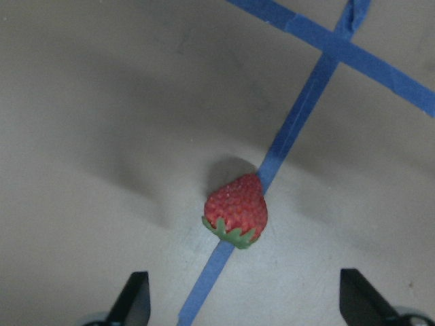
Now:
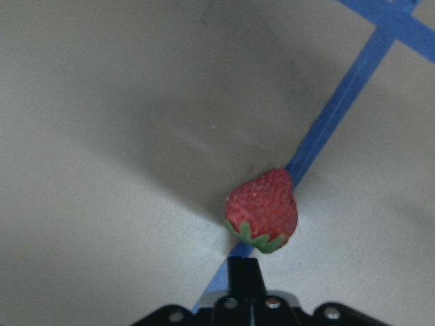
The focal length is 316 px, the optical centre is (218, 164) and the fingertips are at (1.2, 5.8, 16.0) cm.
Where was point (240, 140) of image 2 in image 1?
[216, 150]
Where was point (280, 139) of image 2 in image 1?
[250, 148]
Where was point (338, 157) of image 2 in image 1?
[301, 162]
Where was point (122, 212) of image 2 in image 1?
[112, 220]
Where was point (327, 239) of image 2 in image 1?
[298, 237]
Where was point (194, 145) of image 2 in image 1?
[175, 157]
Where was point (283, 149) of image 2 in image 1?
[253, 156]
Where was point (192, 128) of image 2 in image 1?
[172, 142]
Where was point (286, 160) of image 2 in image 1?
[256, 167]
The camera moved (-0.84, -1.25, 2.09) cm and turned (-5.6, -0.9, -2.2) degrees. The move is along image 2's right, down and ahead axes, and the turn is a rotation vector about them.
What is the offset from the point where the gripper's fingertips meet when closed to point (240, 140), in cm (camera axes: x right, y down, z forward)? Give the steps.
Same point in image 1: (216, 150)
Lens distortion: small
Without the rotation = (216, 150) rotated by (5.6, 0.9, 2.2) degrees = (222, 119)
Parallax in y = 119 - 140 = -21 px
Pixels from centre = 119 - 164 = -45 px
Depth = (focal length * move down - pixels from centre * move ahead) / parallax = (316 * (-1.25) - (-45) * 2.09) / (-21) = (-395 - (-94.05)) / (-21) = -300.95 / (-21) = 14.3 cm
Right of the camera = (x - centre x) * depth / focal length = (240 - 218) * 14.3 / 316 = 1.0 cm
Down from the camera = (y - centre y) * depth / focal length = (140 - 164) * 14.3 / 316 = -1.1 cm
From the fingertips = (right, down, depth) - fingertips = (1.0, -1.1, 14.3) - (1.2, 5.8, 16.0) = (-0.2, -6.9, -1.7) cm
Would closing now pinch that exact spot? no
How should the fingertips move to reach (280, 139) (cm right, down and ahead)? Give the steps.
Same point in image 1: (250, 148)
Lens distortion: small
Without the rotation = (250, 148) rotated by (5.6, 0.9, 2.2) degrees = (257, 118)
Parallax in x = 257 - 280 = -23 px
Pixels from centre = 257 - 218 = 39 px
Depth = (focal length * move right - pixels from centre * move ahead) / parallax = (316 * (-0.84) - 39 * 2.09) / (-23) = (-265.44 - 81.51) / (-23) = -346.95 / (-23) = 15.1 cm
Right of the camera = (x - centre x) * depth / focal length = (280 - 218) * 15.1 / 316 = 3.0 cm
Down from the camera = (y - centre y) * depth / focal length = (139 - 164) * 15.1 / 316 = -1.2 cm
From the fingertips = (right, down, depth) - fingertips = (3.0, -1.2, 15.1) - (1.2, 5.8, 16.0) = (1.8, -7.0, -0.9) cm
Would closing now pinch that exact spot? no
